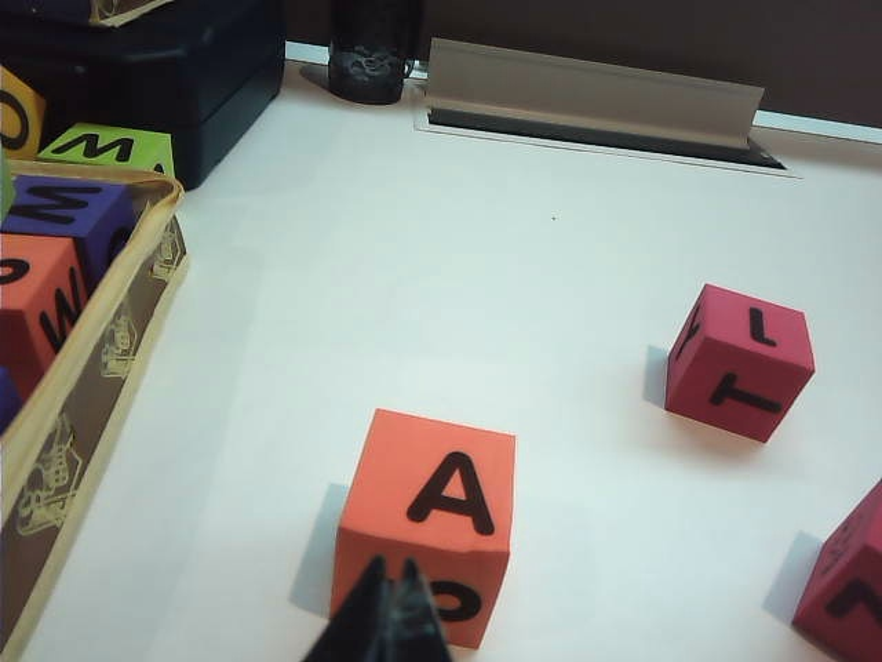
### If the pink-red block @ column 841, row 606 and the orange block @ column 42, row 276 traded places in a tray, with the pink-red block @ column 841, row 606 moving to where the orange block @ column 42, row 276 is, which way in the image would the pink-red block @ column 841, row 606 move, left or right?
left

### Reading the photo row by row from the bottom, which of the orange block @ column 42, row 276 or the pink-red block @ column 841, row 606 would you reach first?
the pink-red block

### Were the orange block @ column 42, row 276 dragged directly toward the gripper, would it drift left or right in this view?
right

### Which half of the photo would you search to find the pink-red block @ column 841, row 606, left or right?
right

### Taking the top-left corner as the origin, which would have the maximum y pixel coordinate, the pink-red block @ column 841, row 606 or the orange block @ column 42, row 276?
the pink-red block

